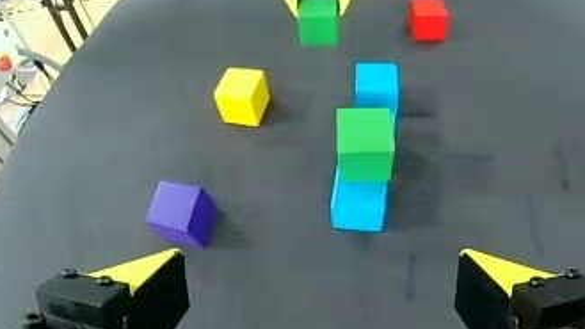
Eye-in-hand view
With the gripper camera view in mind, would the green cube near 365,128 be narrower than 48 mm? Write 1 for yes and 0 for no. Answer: 1
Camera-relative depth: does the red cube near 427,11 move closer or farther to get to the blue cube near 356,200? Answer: closer
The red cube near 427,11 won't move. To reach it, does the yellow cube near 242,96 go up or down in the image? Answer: up
